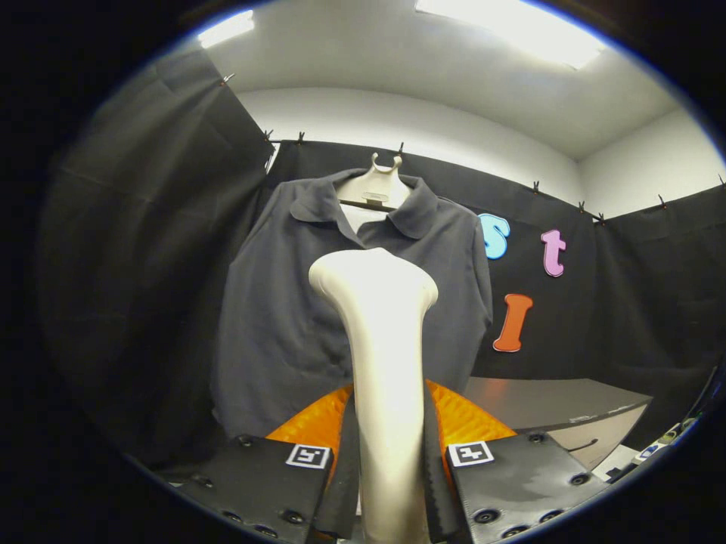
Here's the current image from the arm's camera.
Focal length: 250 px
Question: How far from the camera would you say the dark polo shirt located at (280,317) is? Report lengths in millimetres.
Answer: ~368 mm

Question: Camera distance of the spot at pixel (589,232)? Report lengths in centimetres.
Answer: ~109 cm

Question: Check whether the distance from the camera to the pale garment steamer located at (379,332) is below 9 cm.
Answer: no

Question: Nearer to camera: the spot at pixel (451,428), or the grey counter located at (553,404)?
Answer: the spot at pixel (451,428)

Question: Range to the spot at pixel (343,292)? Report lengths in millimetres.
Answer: ~139 mm

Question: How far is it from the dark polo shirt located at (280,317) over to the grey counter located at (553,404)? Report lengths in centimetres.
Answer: ~60 cm

